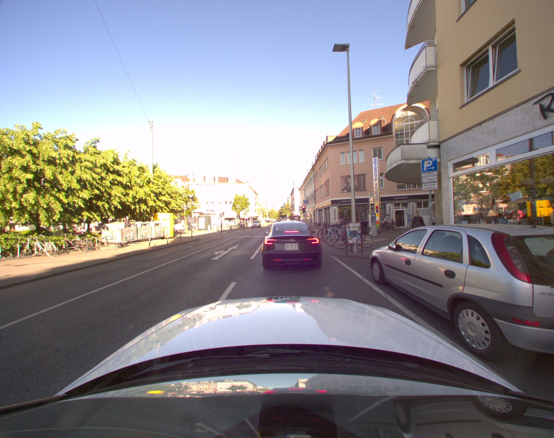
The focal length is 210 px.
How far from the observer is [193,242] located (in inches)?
672

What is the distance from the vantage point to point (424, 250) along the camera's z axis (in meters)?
3.54

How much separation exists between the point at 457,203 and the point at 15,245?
1967cm

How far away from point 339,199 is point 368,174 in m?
4.63

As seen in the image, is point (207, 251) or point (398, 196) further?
point (398, 196)

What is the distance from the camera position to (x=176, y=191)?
2161cm

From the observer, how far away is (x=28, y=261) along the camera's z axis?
9153 mm

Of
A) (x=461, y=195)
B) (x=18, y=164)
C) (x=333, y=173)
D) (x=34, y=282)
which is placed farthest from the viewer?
(x=333, y=173)

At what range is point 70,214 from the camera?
12.4 m

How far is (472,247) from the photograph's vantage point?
252 centimetres

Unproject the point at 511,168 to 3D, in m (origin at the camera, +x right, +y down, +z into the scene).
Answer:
(12.19, -2.58, 10.95)

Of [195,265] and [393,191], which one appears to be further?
[393,191]

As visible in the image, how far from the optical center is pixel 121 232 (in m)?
14.2

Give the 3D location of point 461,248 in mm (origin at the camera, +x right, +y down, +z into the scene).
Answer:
(2249, 379, 2575)

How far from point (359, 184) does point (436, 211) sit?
15.9m

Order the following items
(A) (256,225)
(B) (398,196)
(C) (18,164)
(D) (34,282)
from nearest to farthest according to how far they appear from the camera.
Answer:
(D) (34,282) → (C) (18,164) → (B) (398,196) → (A) (256,225)

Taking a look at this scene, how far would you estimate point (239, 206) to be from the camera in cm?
4425

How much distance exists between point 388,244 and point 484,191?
7284 millimetres

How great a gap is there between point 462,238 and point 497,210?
597 cm

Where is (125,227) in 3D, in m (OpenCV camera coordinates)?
(-10.85, 0.68, 14.50)

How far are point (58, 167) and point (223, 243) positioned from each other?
9.98m

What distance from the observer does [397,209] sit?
24752 mm

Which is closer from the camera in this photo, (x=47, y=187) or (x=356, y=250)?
(x=356, y=250)
